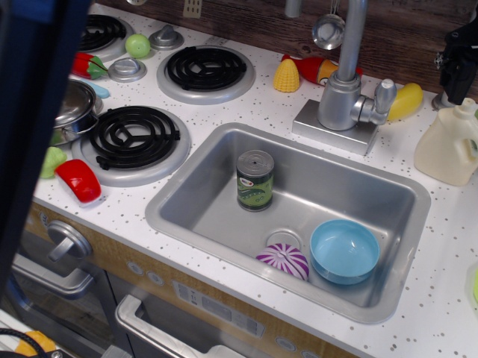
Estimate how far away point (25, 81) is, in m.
0.118
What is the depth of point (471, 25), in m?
0.347
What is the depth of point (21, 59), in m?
0.113
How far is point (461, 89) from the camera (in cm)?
37.0
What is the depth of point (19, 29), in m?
0.109
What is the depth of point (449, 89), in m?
0.375
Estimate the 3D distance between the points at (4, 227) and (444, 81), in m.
0.369
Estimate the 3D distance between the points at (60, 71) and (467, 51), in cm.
32.3
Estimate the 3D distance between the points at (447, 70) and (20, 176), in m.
0.357
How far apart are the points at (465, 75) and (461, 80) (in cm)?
0.5
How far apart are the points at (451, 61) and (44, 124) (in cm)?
32.5
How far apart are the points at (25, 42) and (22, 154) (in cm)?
3.4
